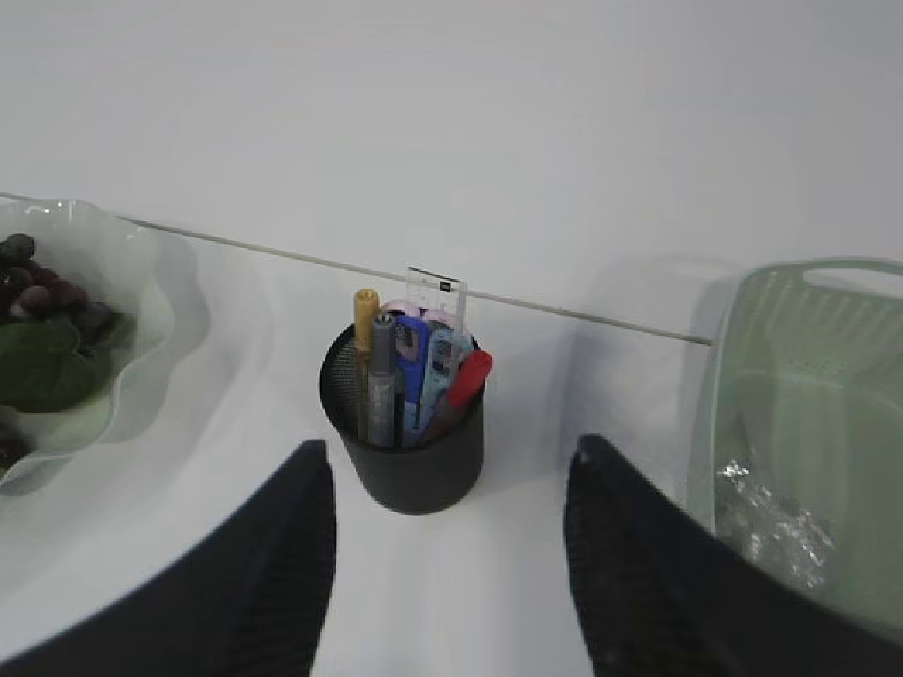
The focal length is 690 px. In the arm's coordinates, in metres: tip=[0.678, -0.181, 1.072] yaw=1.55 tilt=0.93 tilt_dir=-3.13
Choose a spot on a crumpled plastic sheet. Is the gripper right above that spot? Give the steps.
Crumpled plastic sheet: pixel (769, 512)
Going straight down, the gripper lands at: (464, 616)
Gap right in the picture ≈ 0.156 m
Gap up in the picture ≈ 0.041 m
Picture right, in the arm's axes = (cos(yaw), sin(yaw)) = (cos(1.55), sin(1.55)) = (0.021, 1.000)
Picture up, in the arm's axes = (-sin(yaw), cos(yaw)) = (-1.000, 0.021)
Move = gap right × picture right + gap up × picture up = 0.156 × (0.021, 1.000) + 0.041 × (-1.000, 0.021) = (-0.038, 0.157) m
Target = tip + move = (0.678, -0.181) + (-0.038, 0.157) = (0.640, -0.024) m
Length of the move = √((-0.038)² + 0.157²) = 0.162 m
Lined up (within 0.02 m)? 0.162 ≥ 0.02, so no
